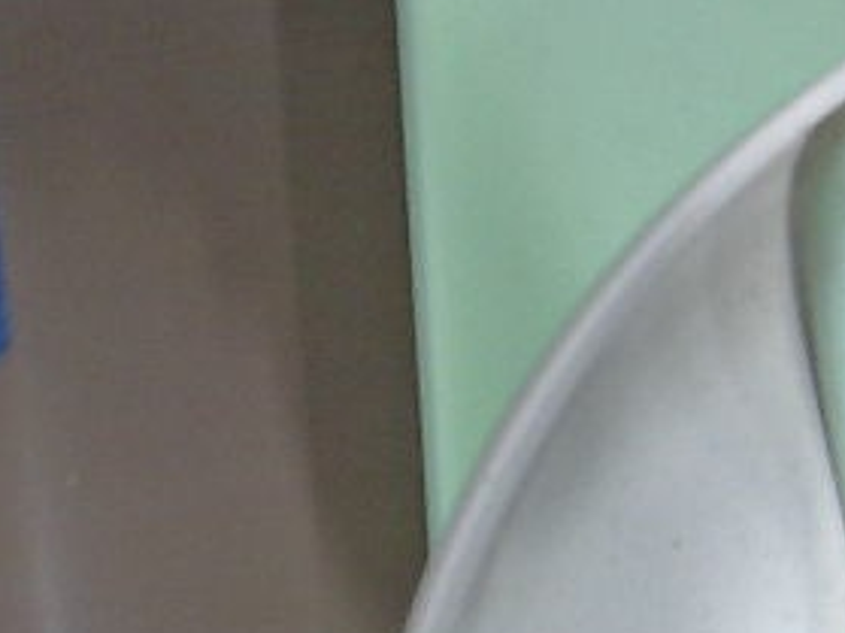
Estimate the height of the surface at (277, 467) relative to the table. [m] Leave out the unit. 0.000
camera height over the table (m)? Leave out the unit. 0.235
